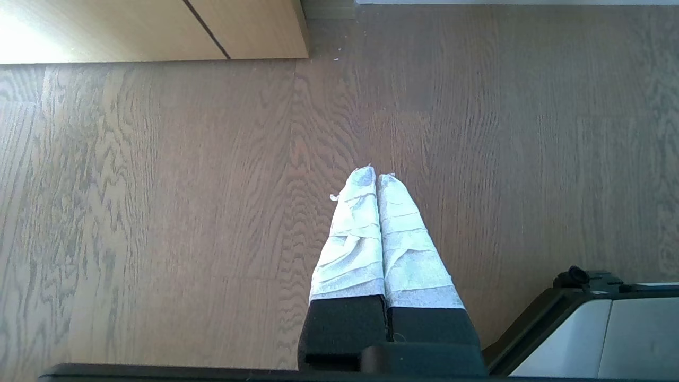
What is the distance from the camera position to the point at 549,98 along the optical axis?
64.7cm

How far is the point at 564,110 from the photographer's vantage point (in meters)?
0.64

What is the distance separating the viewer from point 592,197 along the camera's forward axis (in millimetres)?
622

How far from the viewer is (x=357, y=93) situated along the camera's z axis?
26.24 inches

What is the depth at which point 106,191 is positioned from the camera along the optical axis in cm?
67.1

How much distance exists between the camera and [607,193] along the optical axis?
2.038 ft

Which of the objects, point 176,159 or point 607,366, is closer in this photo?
point 607,366

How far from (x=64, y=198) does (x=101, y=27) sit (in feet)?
1.10

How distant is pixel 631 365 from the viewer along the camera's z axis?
0.36m

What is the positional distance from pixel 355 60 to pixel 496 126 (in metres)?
0.30

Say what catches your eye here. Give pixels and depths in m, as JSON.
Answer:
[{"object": "wood-grain floor", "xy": [159, 185], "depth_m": 0.667}]

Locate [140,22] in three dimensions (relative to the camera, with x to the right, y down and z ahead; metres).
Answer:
(-0.330, -0.286, 0.564)

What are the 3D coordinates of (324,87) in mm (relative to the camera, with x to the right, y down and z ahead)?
(-32, -210, 672)

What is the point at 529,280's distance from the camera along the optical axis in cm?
60.9

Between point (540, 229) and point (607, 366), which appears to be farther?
point (540, 229)

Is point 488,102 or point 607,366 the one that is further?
point 488,102

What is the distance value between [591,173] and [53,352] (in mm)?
1044

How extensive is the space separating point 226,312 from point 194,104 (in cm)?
40.6
